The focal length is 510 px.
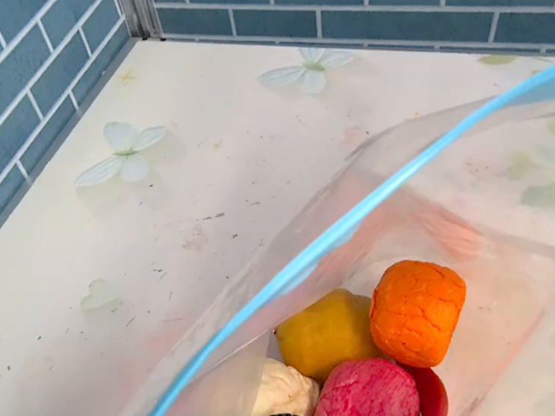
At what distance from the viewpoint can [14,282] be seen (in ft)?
1.561

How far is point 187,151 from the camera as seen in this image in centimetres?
58.1

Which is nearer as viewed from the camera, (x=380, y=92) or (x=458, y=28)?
(x=380, y=92)

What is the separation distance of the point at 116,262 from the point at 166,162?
0.445 ft

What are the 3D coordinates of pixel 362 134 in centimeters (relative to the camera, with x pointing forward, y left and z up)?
(56.2, -8.7, 6.5)

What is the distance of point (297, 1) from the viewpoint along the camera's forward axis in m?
0.748

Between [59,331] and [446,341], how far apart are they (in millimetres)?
329

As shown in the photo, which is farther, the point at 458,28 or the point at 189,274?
the point at 458,28

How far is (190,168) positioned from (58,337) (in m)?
0.219

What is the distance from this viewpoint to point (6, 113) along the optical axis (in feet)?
1.918

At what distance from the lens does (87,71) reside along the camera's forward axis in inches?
28.24

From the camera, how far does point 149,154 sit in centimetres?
58.5

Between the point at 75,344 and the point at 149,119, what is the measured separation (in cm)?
29.3

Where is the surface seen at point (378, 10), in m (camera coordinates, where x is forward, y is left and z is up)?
(0.723, -0.126, 0.222)

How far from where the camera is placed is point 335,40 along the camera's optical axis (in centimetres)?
76.5

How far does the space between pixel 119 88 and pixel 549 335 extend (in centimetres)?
55.8

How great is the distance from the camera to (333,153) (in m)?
0.548

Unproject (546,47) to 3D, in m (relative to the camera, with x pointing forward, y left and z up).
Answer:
(0.687, -0.325, 0.171)

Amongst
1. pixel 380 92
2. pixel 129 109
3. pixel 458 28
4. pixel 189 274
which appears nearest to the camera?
pixel 189 274

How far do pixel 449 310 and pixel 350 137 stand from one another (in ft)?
1.025

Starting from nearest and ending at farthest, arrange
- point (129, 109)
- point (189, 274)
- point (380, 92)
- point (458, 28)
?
point (189, 274), point (380, 92), point (129, 109), point (458, 28)

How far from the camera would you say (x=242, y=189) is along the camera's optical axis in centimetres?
52.8
